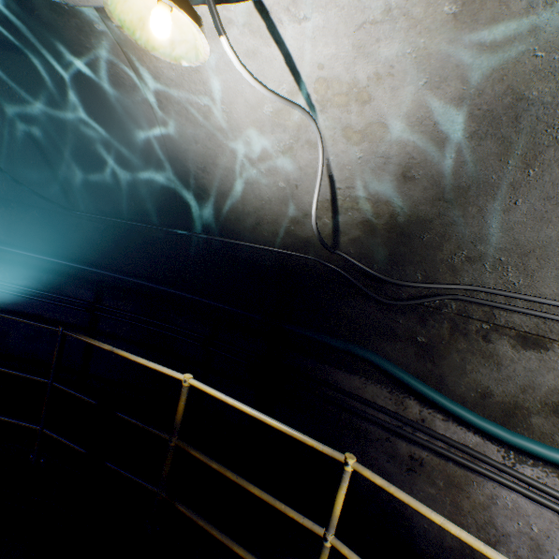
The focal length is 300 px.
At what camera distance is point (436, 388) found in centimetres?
277

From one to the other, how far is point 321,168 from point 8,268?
4.34m

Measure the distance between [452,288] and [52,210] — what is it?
4.77 meters

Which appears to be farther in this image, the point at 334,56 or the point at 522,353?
the point at 522,353

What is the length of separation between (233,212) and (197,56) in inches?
74.3

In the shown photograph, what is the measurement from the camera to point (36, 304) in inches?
163

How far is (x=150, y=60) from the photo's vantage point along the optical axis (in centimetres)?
261

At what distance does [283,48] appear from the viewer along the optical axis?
2.12 m

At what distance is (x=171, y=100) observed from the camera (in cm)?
289

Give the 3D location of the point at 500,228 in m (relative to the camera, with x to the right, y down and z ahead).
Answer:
(1.68, -0.38, 2.27)

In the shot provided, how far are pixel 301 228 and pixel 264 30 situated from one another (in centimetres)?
166

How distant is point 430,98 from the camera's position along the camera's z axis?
1.99m

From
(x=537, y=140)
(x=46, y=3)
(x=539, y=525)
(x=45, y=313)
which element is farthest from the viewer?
(x=45, y=313)

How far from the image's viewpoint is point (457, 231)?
8.12 feet

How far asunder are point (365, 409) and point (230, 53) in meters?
3.21

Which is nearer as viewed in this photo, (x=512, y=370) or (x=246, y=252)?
(x=512, y=370)

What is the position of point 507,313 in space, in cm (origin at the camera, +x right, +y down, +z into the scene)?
(186, 28, 242)

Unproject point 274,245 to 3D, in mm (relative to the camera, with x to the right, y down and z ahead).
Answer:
(-51, -385, 3453)

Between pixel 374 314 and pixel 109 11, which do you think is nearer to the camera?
pixel 109 11

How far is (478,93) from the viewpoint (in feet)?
6.07

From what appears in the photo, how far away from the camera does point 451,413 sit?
101 inches

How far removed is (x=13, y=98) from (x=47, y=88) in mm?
509

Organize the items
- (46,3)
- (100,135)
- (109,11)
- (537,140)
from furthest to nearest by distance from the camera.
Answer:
(100,135) > (46,3) > (537,140) > (109,11)
